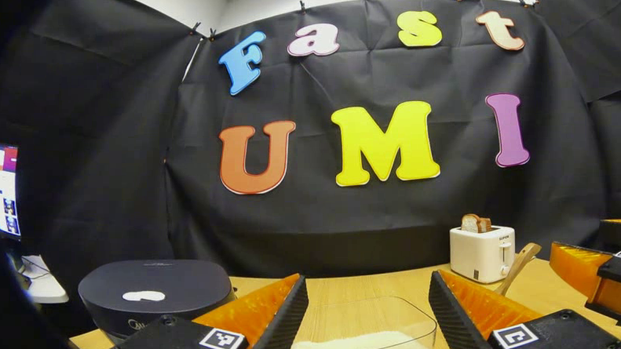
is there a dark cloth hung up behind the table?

Yes, a black one.

Which of the table at pixel (374, 287) and the spot at (261, 258) is at the front, depth-wise?

the table at pixel (374, 287)

Estimate the distance from the camera to the spot at (367, 323).

40.2 cm

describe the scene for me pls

A two-fingered gripper with orange fingers and square markers points at a light wooden table. A white toaster with bread sits on the right and a dark, rounded appliance on the left. Behind them, a black cloth backdrop carries big colourful letters spelling "Fast UMI".

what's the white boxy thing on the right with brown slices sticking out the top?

A toaster with bread in it.

Tell me the distance between the camera and the white toaster at pixel (483, 253).

44.7 cm

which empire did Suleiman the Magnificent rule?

He ruled the Ottoman Empire.

Between the spot at (250, 87) and the spot at (487, 129), which is nearer the lens?

the spot at (487, 129)

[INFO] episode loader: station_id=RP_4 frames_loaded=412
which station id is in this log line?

The station id is RP_4.

